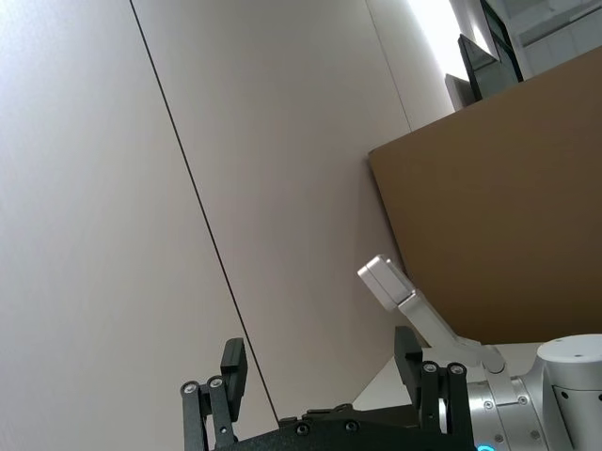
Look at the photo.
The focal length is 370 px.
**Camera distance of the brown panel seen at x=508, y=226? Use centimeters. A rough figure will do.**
It's 89 cm away.

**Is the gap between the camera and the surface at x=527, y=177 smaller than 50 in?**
yes

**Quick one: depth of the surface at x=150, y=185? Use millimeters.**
Its depth is about 575 mm.

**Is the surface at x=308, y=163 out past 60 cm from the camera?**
yes

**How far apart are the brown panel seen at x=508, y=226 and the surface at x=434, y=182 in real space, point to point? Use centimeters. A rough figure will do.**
About 21 cm apart.

